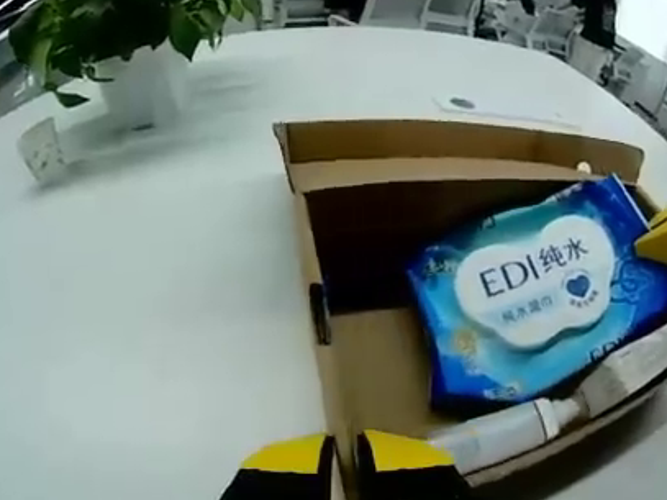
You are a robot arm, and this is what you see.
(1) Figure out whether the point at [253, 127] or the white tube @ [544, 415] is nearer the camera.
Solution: the white tube @ [544, 415]
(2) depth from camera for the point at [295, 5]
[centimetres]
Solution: roughly 242.4 centimetres
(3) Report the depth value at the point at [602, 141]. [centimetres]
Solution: roughly 25.7 centimetres
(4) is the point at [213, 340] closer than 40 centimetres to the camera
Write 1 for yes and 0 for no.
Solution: 1
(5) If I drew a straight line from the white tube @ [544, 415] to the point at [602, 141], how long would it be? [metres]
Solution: roughly 0.276 metres
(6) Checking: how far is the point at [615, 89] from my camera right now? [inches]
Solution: roughly 118.3 inches
